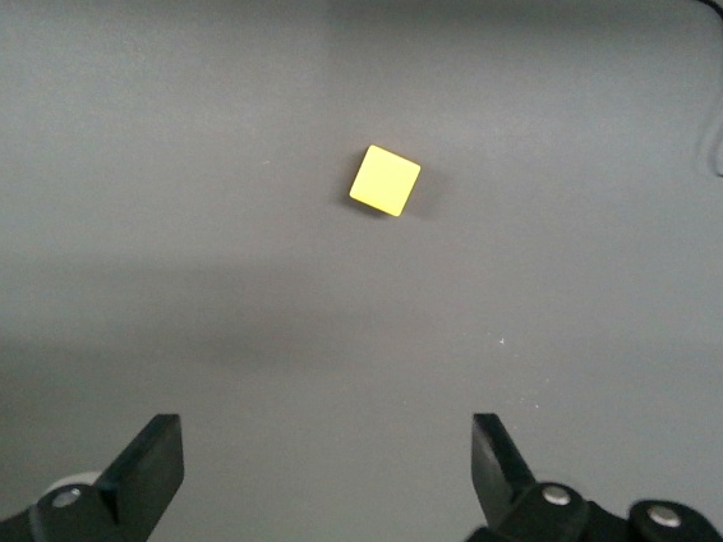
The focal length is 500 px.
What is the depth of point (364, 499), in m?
0.579
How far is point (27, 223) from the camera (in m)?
0.521
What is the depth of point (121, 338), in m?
0.546
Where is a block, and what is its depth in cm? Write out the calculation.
Location: (385, 179)
Endpoints: (371, 209), (397, 153)
Apparent size = √((397 − 371)² + (209 − 153)²) = 62 px
Real size ≈ 5.5 cm
Distance from the camera = focal length × real size ÷ apparent size = 500 × 5.5 ÷ 62 = 44.4 cm
